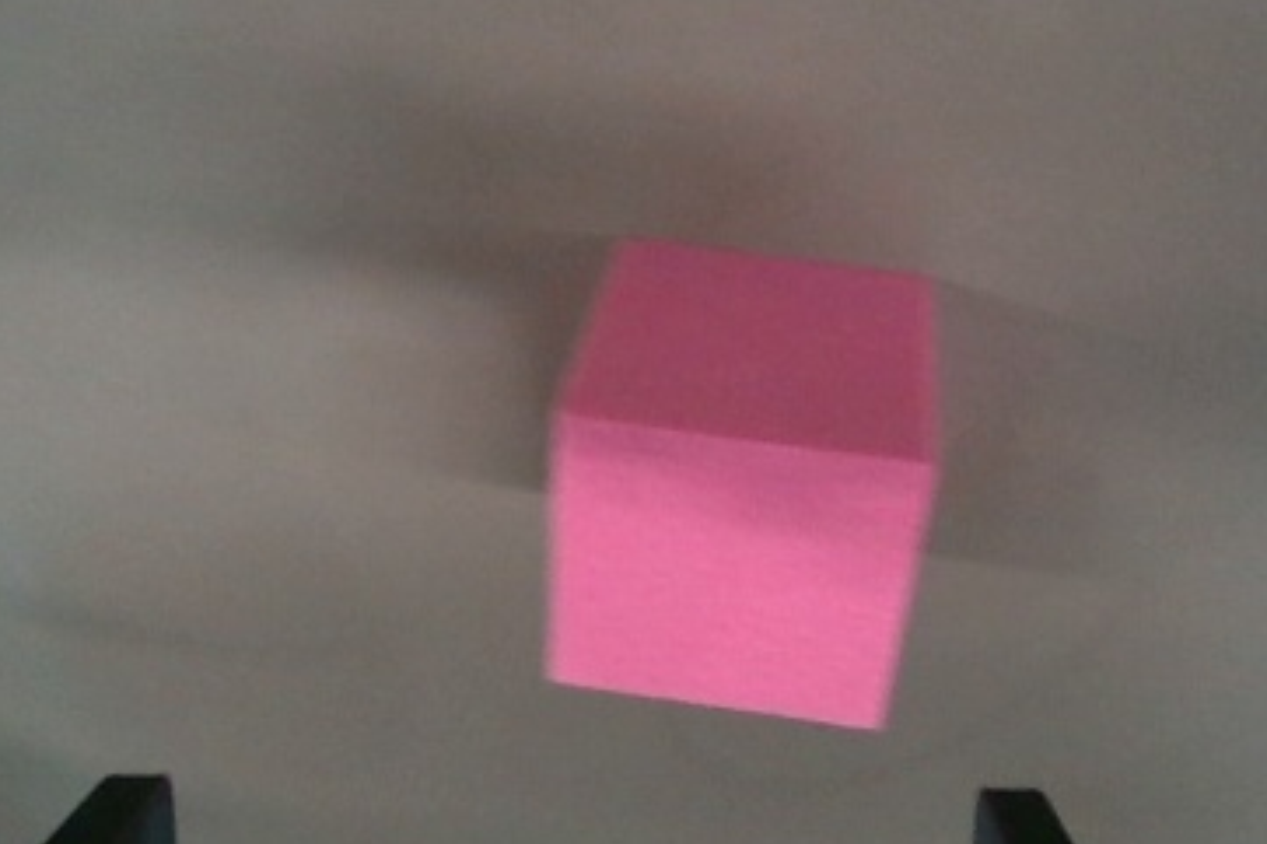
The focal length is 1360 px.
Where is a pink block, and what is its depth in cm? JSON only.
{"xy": [747, 404], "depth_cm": 21.3}
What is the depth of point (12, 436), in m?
0.326
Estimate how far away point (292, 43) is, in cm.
24.2
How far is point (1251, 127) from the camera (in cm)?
22.4
